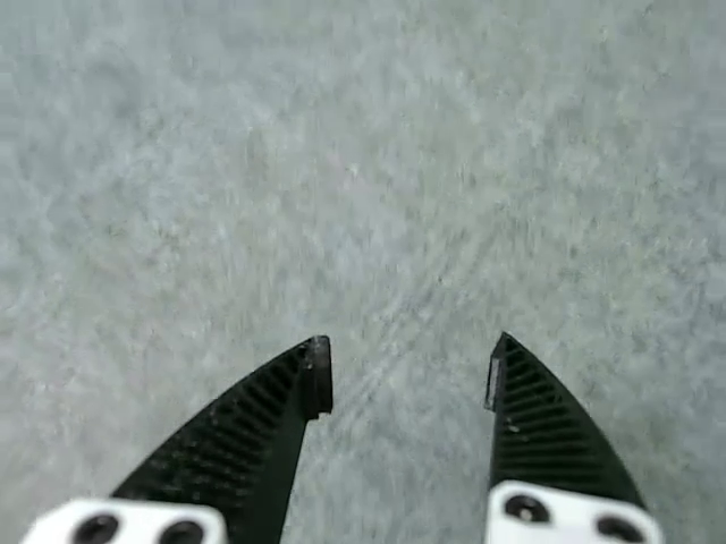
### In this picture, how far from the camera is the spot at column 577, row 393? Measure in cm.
Estimated at 23.1 centimetres.

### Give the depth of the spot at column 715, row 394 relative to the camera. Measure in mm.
The depth is 229 millimetres.

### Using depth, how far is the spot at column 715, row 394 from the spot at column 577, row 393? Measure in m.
About 0.061 metres, straight-line.

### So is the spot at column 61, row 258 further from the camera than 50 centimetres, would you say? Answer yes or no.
no

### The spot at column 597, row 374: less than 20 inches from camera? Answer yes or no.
yes

